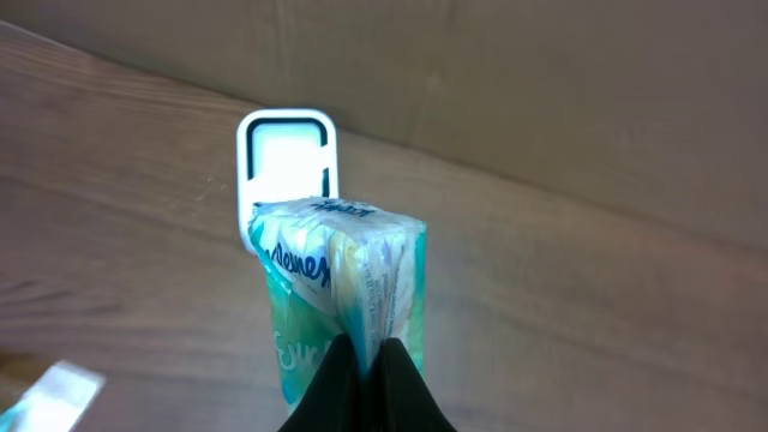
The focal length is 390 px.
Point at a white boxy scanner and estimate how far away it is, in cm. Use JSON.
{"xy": [288, 156], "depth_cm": 35.0}
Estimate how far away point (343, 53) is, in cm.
35.6
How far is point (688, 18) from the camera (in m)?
0.252
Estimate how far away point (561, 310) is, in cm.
40.6
